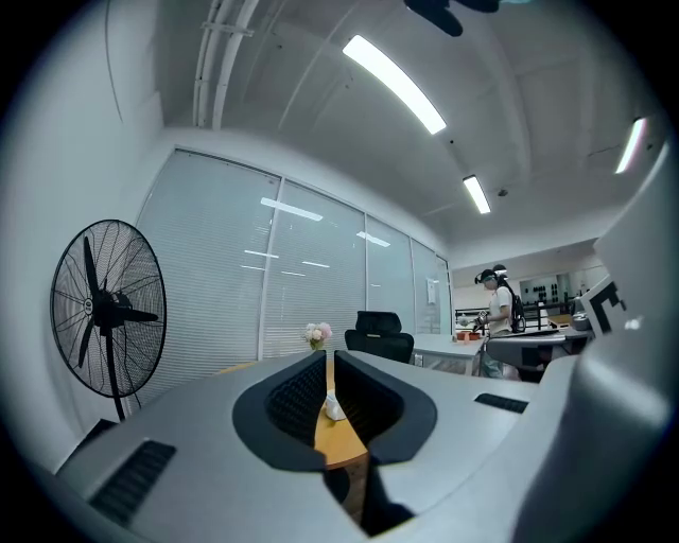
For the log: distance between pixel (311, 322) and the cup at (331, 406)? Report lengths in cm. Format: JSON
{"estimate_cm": 95.7}

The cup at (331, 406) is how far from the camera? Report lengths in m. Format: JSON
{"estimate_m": 0.474}

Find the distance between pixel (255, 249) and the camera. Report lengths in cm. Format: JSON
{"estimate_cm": 122.4}

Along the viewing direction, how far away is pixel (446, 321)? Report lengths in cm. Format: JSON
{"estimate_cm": 337.4}

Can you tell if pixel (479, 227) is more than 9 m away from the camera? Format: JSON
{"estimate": false}

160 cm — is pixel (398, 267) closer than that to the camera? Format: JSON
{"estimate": false}

